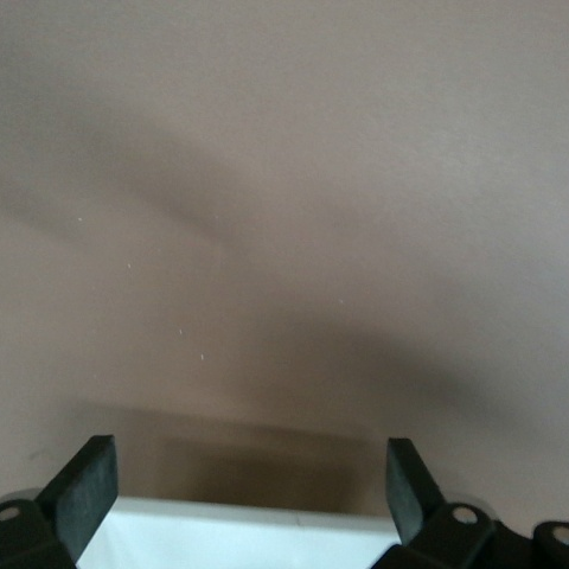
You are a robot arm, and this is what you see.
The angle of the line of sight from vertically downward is 25 deg.
